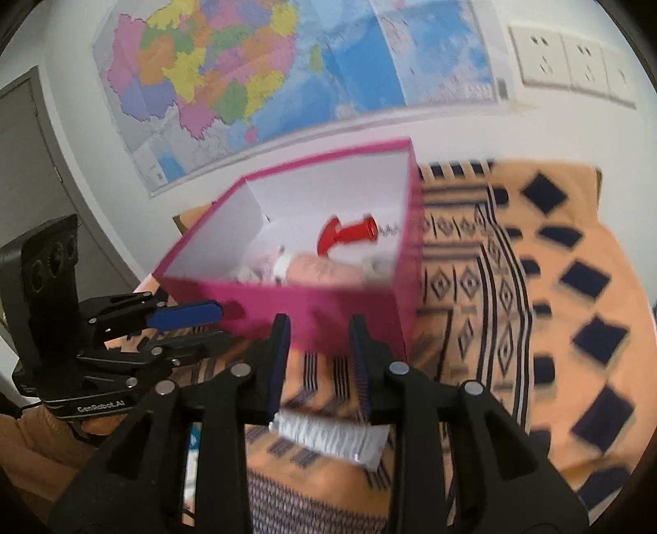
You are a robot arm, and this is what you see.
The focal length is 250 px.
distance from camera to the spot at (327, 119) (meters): 0.343
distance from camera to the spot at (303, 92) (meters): 0.324
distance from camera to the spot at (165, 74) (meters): 0.361
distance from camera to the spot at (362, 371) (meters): 0.084
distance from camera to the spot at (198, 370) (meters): 0.260
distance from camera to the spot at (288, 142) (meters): 0.397
